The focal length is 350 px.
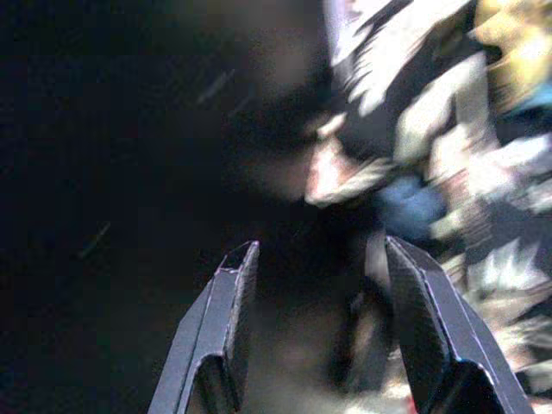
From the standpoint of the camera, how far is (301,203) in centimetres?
25.9

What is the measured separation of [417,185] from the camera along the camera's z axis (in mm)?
216

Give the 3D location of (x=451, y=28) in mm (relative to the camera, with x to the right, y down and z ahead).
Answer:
(105, -110, 215)

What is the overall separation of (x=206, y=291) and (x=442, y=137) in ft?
0.550

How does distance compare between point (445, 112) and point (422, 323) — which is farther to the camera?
point (445, 112)

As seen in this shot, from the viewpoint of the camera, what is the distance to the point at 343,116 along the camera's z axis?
254mm

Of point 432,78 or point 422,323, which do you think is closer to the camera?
point 422,323

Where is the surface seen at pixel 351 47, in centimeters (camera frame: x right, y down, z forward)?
(6.1, -13.4, 29.7)

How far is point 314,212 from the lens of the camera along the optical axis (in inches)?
11.36

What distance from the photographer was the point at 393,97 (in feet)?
0.744

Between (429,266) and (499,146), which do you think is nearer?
(429,266)

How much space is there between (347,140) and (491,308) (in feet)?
0.447

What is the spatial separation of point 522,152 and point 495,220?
5.1cm

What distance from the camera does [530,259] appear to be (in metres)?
0.183

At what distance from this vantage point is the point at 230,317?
0.248ft

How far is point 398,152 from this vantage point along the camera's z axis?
0.221 m

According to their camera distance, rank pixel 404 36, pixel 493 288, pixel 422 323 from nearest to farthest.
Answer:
pixel 422 323, pixel 493 288, pixel 404 36

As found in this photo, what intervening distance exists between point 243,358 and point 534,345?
0.689 feet

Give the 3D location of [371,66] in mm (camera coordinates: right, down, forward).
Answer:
(67, -102, 257)

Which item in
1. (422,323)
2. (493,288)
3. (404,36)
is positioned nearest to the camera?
(422,323)

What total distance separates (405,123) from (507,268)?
9.7 centimetres

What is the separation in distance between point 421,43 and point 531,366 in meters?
0.211

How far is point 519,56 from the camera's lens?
0.196 m
